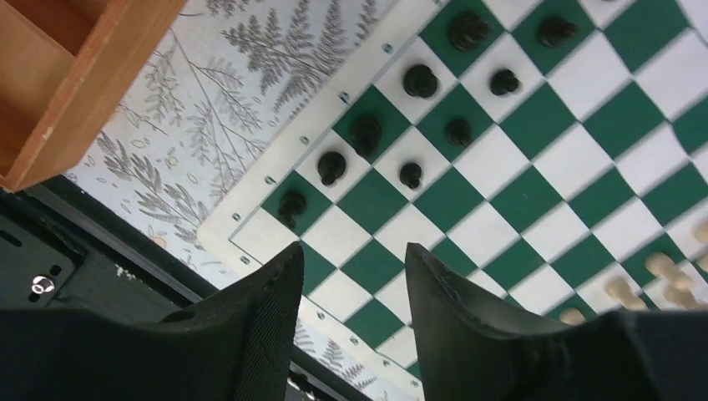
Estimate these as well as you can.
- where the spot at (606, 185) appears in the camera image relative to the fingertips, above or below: above
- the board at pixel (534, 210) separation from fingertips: 160 mm
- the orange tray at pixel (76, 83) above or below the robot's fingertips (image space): above
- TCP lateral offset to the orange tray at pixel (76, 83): left by 135 mm
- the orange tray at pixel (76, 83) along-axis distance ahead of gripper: 73 mm
